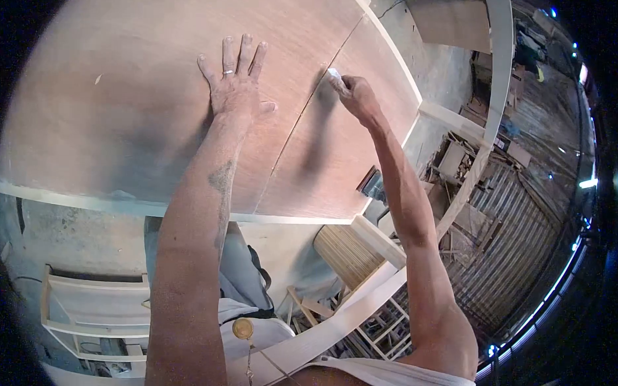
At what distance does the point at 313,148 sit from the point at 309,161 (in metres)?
0.034

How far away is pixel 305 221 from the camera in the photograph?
2.146 ft

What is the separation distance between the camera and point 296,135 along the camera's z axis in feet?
1.426

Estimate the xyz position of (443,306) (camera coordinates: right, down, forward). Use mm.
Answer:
(165, 136, 176)

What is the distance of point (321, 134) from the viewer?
1.578 ft

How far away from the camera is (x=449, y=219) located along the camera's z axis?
0.619 meters

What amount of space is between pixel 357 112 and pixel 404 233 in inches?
8.77

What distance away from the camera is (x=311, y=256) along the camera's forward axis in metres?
2.102

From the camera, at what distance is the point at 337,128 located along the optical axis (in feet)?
1.633

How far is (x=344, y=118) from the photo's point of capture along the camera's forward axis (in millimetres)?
496

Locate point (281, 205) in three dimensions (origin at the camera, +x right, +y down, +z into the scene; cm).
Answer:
(-7.3, 3.3, 52.5)

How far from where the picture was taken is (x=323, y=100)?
423 millimetres

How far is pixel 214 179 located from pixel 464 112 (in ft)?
11.881

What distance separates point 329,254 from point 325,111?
1.493 meters

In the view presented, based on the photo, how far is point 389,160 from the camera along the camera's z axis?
0.321 m

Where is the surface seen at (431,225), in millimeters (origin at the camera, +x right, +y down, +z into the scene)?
(205, 52, 291)

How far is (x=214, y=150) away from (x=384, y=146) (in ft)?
0.858

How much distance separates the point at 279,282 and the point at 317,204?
5.279 feet
